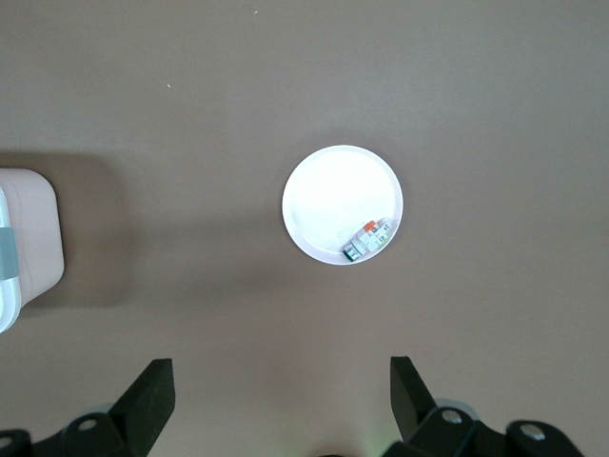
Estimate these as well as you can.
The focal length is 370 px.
Q: Which is at less depth: the spot at column 289, row 373 or the spot at column 42, row 242?
A: the spot at column 42, row 242
Q: Which is at less depth: the spot at column 103, row 363 or the spot at column 452, row 117?
A: the spot at column 452, row 117
Q: depth from camera for the spot at column 47, row 82
Roughly is fine. Say it as you would aloud.
A: fifty-five centimetres
Q: Depth to the spot at column 319, row 362, please. Roughly is fine. Say it as you would aloud.
A: sixty-three centimetres
Q: I need the actual distance from the spot at column 319, row 362 to the spot at column 103, row 363, not the on-screen one. Roughly is fine. Say it as you would aloud.
A: thirty-eight centimetres
Q: Is the spot at column 328, row 178 out past 100 centimetres from the camera?
A: no
